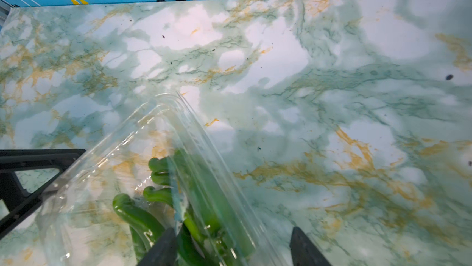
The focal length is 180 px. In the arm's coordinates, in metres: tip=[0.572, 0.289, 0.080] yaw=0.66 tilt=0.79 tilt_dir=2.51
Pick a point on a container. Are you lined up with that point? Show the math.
Container: at (90, 247)
Spot straight below the gripper: (248, 221)
Error right in the image ≈ -0.166 m
Error up in the image ≈ -0.032 m
Image right, in the arm's axes = (cos(yaw), sin(yaw)) = (cos(0.66), sin(0.66)) = (0.790, 0.613)
Image up, in the arm's axes = (-sin(yaw), cos(yaw)) = (-0.613, 0.790)
Move = error right * image right + error up * image up = -0.166 * (0.790, 0.613) + (-0.032) * (-0.613, 0.790) = (-0.112, -0.127) m
New position = tip + move = (0.572, 0.289) + (-0.112, -0.127) = (0.460, 0.162) m
Distance to move = sqrt((-0.112)^2 + (-0.127)^2) = 0.169 m
Lined up (within 0.02 m)? 0.169 >= 0.02, so no
